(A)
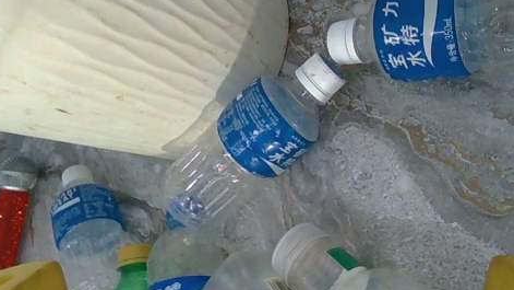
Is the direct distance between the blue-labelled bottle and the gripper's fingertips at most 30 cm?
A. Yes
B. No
A

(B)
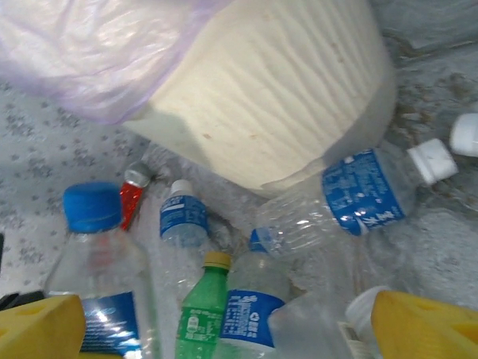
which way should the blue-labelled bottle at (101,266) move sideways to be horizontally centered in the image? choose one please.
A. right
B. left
A

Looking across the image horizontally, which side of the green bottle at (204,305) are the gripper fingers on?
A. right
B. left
A

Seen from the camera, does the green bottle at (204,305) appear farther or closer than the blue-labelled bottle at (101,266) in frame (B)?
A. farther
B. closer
A

